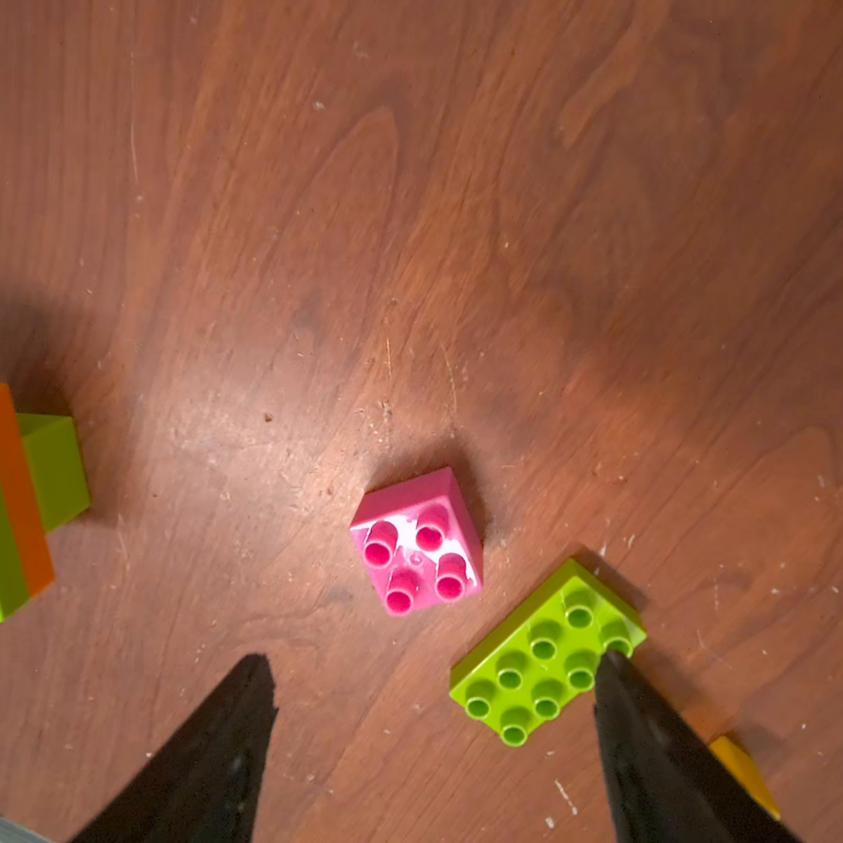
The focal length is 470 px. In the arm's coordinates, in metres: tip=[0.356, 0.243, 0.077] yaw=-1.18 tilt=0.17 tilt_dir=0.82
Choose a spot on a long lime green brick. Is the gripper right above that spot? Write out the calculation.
Long lime green brick: at (531, 665)
Going straight down, the gripper lands at: (454, 554)
Gap right in the picture ≈ 0.027 m
Gap up in the picture ≈ -0.046 m
Picture right, in the arm's axes = (cos(yaw), sin(yaw)) = (cos(-1.18), sin(-1.18)) = (0.381, -0.925)
Picture up, in the arm's axes = (-sin(yaw), cos(yaw)) = (0.925, 0.381)
Move = gap right × picture right + gap up × picture up = 0.027 × (0.381, -0.925) + (-0.046) × (0.925, 0.381) = (-0.032, -0.043) m
New position = tip + move = (0.356, 0.243) + (-0.032, -0.043) = (0.324, 0.200) m
Length of the move = √((-0.032)² + (-0.043)²) = 0.054 m
Lined up (within 0.02 m)? 0.054 ≥ 0.02, so no
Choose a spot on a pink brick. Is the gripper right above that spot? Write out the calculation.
Pink brick: at (414, 534)
Going straight down, the gripper lands at: (454, 554)
Gap right in the picture ≈ -0.011 m
Gap up in the picture ≈ 0.004 m
Picture right, in the arm's axes = (cos(yaw), sin(yaw)) = (cos(-1.18), sin(-1.18)) = (0.381, -0.925)
Picture up, in the arm's axes = (-sin(yaw), cos(yaw)) = (0.925, 0.381)
Move = gap right × picture right + gap up × picture up = -0.011 × (0.381, -0.925) + 0.004 × (0.925, 0.381) = (0.000, 0.012) m
New position = tip + move = (0.356, 0.243) + (0.000, 0.012) = (0.356, 0.255) m
Length of the move = √(0.000² + 0.012²) = 0.012 m
Lined up (within 0.02 m)? 0.012 < 0.02, so yes
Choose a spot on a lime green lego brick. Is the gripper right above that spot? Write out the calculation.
Lime green lego brick: at (48, 431)
Going straight down, the gripper lands at: (454, 554)
Gap right in the picture ≈ -0.131 m
Gap up in the picture ≈ 0.025 m
Picture right, in the arm's axes = (cos(yaw), sin(yaw)) = (cos(-1.18), sin(-1.18)) = (0.381, -0.925)
Picture up, in the arm's axes = (-sin(yaw), cos(yaw)) = (0.925, 0.381)
Move = gap right × picture right + gap up × picture up = -0.131 × (0.381, -0.925) + 0.025 × (0.925, 0.381) = (-0.027, 0.131) m
New position = tip + move = (0.356, 0.243) + (-0.027, 0.131) = (0.329, 0.374) m
Length of the move = √((-0.027)² + 0.131²) = 0.134 m
Lined up (within 0.02 m)? 0.134 ≥ 0.02, so no
